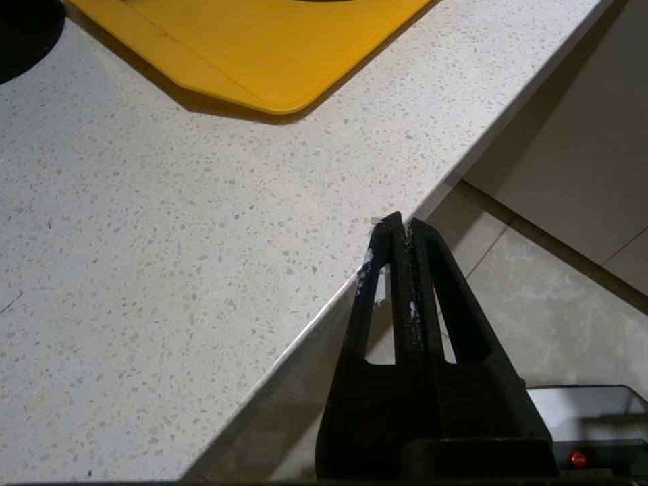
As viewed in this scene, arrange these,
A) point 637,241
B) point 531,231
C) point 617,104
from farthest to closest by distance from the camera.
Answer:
point 531,231 → point 637,241 → point 617,104

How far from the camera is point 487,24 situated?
0.345m

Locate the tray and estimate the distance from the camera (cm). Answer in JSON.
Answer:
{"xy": [256, 46], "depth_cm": 34.9}

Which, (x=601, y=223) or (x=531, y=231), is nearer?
(x=601, y=223)

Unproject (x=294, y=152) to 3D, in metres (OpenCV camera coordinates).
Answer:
(-0.020, -0.063, 0.308)

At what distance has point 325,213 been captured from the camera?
285 mm

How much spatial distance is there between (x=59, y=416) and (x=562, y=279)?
113.9 cm

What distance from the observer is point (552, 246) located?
3.721 ft

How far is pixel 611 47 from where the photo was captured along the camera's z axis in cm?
61.7

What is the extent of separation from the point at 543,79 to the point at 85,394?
0.389 m

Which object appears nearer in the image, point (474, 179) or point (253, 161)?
point (253, 161)

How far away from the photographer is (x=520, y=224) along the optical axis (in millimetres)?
1173

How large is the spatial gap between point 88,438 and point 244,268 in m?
0.120

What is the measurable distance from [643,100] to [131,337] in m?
0.763

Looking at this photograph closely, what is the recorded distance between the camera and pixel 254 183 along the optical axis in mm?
300

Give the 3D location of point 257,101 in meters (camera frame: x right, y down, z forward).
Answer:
(-0.045, -0.097, 0.308)

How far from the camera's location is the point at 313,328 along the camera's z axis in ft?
0.839

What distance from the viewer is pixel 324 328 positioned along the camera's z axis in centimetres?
26.8
